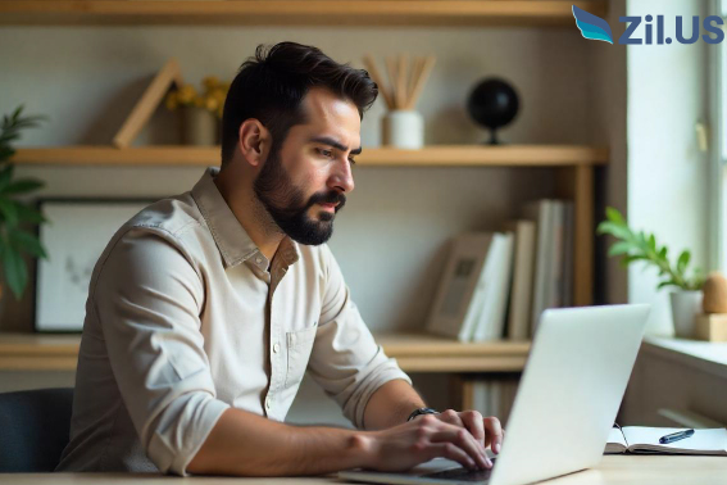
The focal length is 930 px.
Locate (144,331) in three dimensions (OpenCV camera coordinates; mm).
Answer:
(-328, 133, 1393)

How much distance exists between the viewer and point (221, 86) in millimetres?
2766

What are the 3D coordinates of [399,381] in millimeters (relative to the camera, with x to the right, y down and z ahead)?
(73, 282, 1889)

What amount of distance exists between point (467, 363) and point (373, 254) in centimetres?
53

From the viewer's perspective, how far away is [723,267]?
2.53m

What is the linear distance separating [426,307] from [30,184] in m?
1.27

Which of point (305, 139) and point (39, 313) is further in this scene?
point (39, 313)

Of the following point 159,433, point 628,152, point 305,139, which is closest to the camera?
point 159,433

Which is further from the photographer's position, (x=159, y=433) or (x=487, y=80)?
(x=487, y=80)

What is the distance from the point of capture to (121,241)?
1529 millimetres

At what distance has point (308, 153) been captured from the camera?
5.67 feet

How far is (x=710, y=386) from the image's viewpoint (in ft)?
6.83

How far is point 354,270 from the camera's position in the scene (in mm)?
2965

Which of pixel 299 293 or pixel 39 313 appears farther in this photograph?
pixel 39 313

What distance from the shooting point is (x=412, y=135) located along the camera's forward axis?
2737mm

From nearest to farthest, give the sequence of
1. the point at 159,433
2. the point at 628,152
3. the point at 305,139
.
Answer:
the point at 159,433 < the point at 305,139 < the point at 628,152

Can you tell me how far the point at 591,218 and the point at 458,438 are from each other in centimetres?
157

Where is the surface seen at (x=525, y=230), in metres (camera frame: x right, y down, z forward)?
(0.48, -0.04, 2.77)

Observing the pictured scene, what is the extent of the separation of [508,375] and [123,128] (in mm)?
1343

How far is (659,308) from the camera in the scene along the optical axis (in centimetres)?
258

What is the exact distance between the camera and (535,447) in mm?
1241

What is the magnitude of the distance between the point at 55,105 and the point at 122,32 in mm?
309

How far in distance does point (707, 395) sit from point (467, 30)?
1398 millimetres
